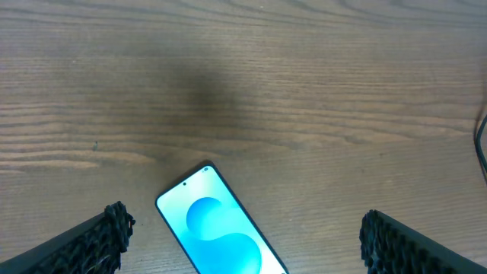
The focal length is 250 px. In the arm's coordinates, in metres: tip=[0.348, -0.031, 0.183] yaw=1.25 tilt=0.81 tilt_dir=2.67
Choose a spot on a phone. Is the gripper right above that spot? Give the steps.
Phone: at (225, 246)
Where the gripper would land: (217, 225)
Offset right in the picture ≈ 0.010 m
Offset up in the picture ≈ -0.021 m
Picture right, in the arm's axes = (cos(yaw), sin(yaw)) = (cos(1.25), sin(1.25)) = (0.315, 0.949)
Picture up, in the arm's axes = (-sin(yaw), cos(yaw)) = (-0.949, 0.315)
Move = offset right × picture right + offset up × picture up = 0.010 × (0.315, 0.949) + (-0.021) × (-0.949, 0.315) = (0.023, 0.003) m
New position = tip + move = (0.348, -0.031) + (0.023, 0.003) = (0.371, -0.028) m
Distance to move = √(0.023² + 0.003²) = 0.023 m
Lined up (within 0.02 m)? 0.023 ≥ 0.02, so no
